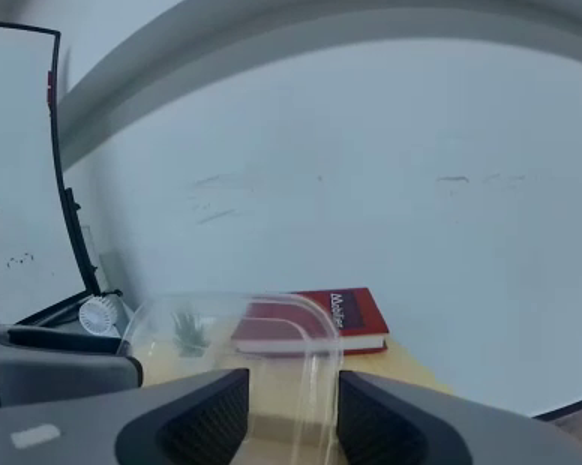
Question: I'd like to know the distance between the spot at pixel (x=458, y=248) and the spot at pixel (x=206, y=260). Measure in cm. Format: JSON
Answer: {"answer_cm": 67.2}

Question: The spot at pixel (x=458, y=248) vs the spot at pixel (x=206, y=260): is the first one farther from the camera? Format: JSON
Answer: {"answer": false}

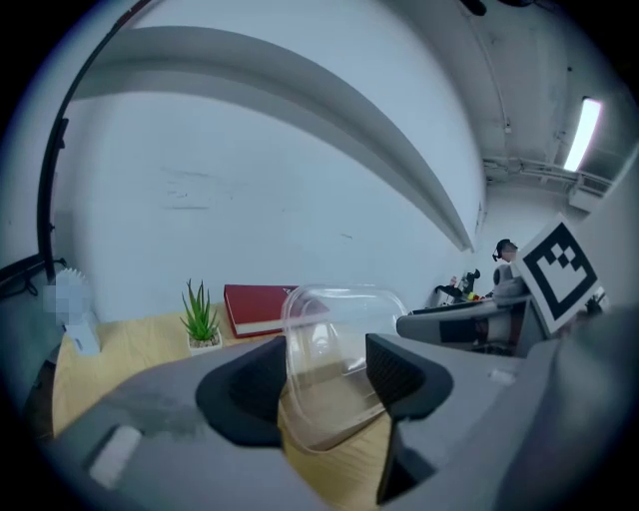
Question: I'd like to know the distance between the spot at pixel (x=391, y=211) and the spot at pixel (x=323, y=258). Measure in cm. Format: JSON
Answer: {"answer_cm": 49.5}

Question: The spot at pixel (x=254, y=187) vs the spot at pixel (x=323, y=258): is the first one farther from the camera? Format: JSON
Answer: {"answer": false}

